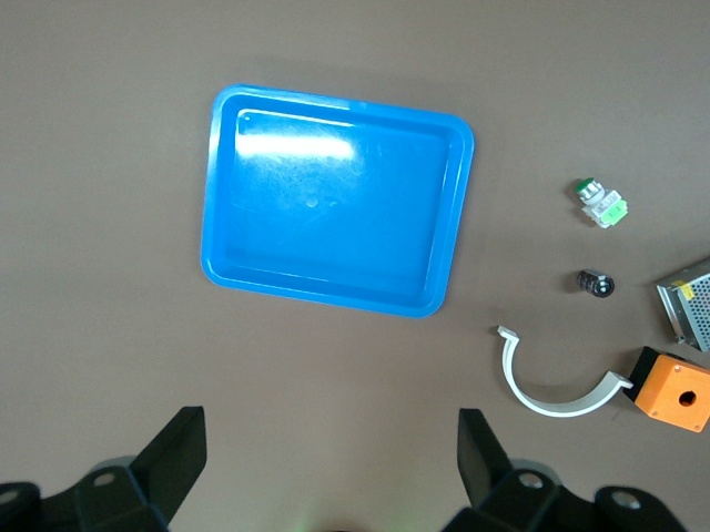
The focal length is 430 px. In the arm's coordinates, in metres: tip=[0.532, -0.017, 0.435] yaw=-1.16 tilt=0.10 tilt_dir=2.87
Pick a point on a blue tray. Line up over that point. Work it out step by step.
Blue tray: pixel (334, 196)
Where the gripper would land: (370, 263)
Offset right in the picture ≈ -0.048 m
Offset up in the picture ≈ 0.093 m
Picture right, in the arm's axes = (cos(yaw), sin(yaw)) = (cos(-1.16), sin(-1.16)) = (0.399, -0.917)
Picture up, in the arm's axes = (-sin(yaw), cos(yaw)) = (0.917, 0.399)
Move = offset right × picture right + offset up × picture up = -0.048 × (0.399, -0.917) + 0.093 × (0.917, 0.399) = (0.066, 0.081) m
Goal = tip + move = (0.532, -0.017) + (0.066, 0.081) = (0.598, 0.064) m
Length of the move = √(0.066² + 0.081²) = 0.104 m
Already lined up (within 0.02 m)? 0.104 ≥ 0.02, so no
